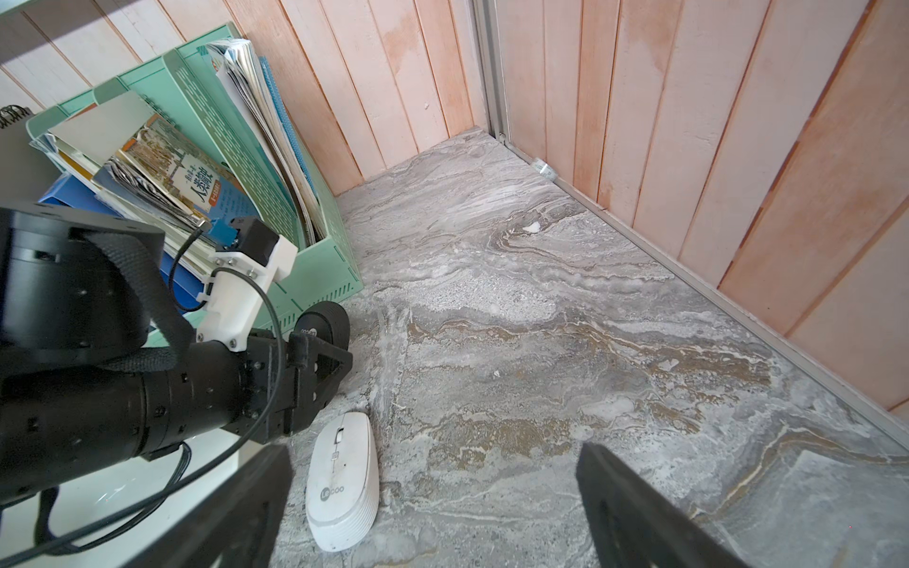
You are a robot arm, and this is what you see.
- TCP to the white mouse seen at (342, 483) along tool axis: 0.099 meters.
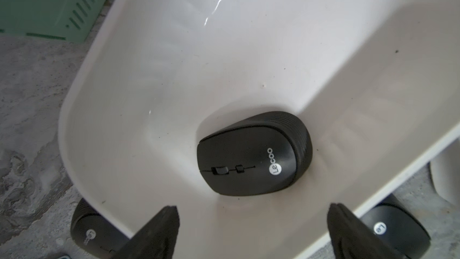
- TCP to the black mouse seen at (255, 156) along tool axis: 0.044 meters.
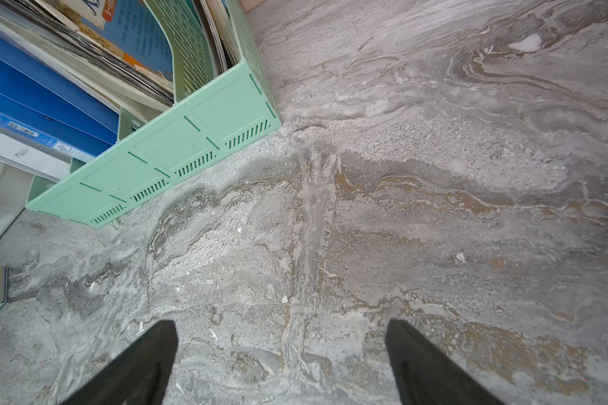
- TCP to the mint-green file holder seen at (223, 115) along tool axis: 0.203 meters.
